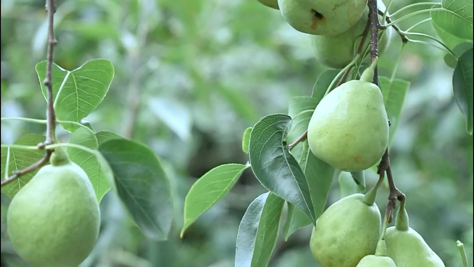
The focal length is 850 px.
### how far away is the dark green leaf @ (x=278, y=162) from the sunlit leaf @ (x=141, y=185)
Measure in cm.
13.5cm

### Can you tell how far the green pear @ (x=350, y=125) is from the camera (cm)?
61.3cm

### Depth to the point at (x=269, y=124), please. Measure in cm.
67.4cm

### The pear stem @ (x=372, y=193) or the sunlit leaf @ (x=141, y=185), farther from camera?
The pear stem

